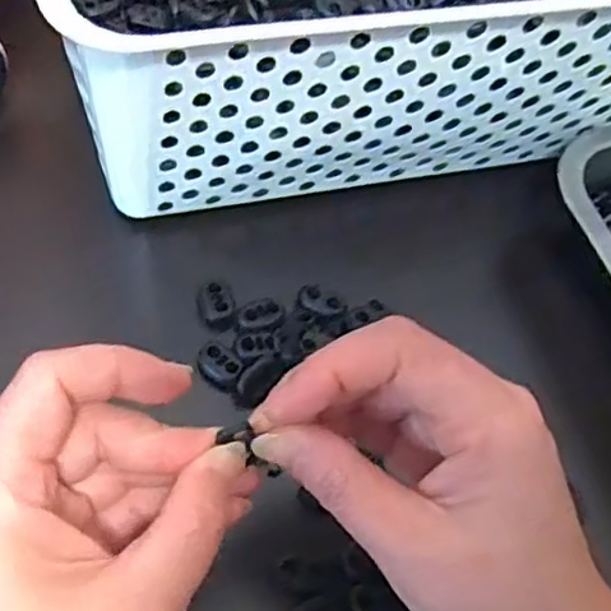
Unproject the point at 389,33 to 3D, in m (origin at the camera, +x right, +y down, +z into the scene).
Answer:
(0.029, -0.099, 0.297)

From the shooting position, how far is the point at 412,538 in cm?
21.2

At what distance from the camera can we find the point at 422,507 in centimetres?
21.8

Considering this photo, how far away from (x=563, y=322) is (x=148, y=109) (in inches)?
8.21

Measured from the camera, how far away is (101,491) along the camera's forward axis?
0.219m

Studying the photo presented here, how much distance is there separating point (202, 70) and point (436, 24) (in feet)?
0.292

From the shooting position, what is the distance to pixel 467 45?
0.313 m

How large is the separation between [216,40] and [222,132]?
0.047 metres

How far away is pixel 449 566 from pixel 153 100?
0.635ft

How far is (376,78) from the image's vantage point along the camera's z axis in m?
0.313

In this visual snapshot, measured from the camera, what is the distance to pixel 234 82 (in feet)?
0.960

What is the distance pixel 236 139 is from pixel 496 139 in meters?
0.131

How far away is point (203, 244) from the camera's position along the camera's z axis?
1.186 feet

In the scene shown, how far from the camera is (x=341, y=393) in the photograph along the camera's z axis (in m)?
0.215

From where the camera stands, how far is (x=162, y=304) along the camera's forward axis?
345 mm

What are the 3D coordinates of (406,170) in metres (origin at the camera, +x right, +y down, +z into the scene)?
(0.046, -0.064, 0.384)

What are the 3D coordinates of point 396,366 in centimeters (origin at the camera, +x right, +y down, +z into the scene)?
(2.3, 1.7, 21.2)
